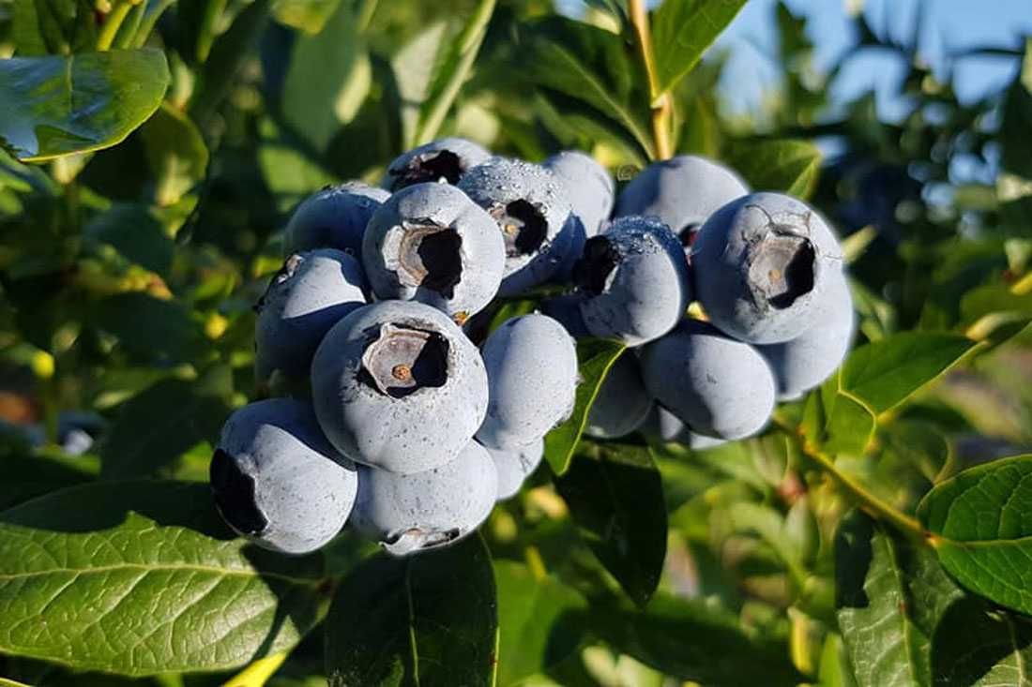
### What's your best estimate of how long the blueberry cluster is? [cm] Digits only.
6.7

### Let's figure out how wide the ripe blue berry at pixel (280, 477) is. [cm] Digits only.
1.6

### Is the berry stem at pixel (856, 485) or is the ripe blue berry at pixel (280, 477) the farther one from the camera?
berry stem

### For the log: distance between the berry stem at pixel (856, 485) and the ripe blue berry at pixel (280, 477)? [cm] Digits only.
8.4

